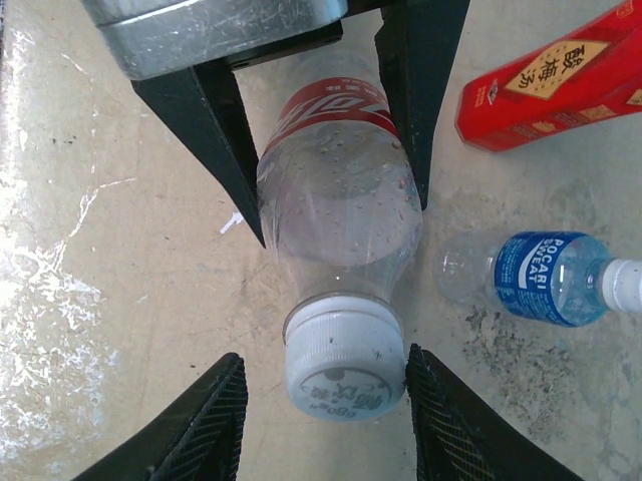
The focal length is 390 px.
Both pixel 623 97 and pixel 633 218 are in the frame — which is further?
pixel 633 218

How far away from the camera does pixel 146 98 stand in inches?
4.69

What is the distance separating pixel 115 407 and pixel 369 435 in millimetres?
198

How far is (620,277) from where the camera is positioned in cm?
22.2

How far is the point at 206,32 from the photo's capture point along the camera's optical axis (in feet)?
0.204

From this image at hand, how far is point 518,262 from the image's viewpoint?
0.267 metres

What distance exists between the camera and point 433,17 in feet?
0.370

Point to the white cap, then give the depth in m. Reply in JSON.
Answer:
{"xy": [344, 375], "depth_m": 0.092}

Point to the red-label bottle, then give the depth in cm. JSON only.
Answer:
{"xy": [336, 160], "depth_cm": 13.0}

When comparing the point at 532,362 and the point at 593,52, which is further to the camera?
the point at 532,362

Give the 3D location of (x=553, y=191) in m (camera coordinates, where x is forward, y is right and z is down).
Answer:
(0.408, 0.243, -0.049)

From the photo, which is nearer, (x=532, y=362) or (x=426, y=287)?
(x=426, y=287)

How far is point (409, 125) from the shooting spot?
0.135 meters

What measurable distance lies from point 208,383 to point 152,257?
217 mm

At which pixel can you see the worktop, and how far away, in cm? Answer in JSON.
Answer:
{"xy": [120, 301], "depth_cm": 26.3}

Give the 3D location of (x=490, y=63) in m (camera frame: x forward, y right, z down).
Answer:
(0.379, 0.164, -0.170)

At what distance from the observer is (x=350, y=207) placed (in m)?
0.123

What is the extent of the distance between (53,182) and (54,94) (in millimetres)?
57

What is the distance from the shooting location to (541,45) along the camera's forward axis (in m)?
0.404
